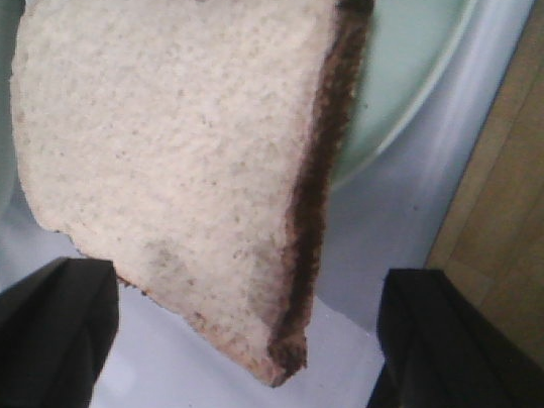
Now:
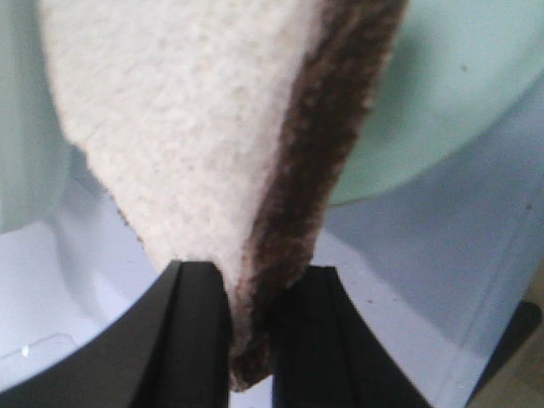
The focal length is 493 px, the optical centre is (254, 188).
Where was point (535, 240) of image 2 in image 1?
[422, 239]
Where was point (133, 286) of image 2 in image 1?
hidden
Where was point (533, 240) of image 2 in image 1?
[420, 239]
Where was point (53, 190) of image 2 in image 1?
out of view
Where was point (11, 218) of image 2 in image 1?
out of view
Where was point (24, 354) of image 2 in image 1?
out of view
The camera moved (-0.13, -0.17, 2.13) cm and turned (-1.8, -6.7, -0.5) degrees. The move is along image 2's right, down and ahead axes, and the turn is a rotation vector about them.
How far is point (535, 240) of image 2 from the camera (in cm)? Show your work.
In image 1: (422, 239)
Lens distortion: small
With the camera's turn undone = (422, 239) rotated by (1.8, 6.7, 0.5) degrees = (488, 227)
Parallax in x = 488 - 535 = -47 px
Pixels from centre = 488 - 254 = 234 px
Depth = (focal length * move right - pixels from centre * move ahead) / parallax = (493 * (-0.13) - 234 * 2.13) / (-47) = (-64.09 - 498.42) / (-47) = -562.51 / (-47) = 12.0 cm
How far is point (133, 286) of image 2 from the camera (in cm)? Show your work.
In image 1: hidden, so can't triangulate
Depth by eye ≈ 27.1 cm
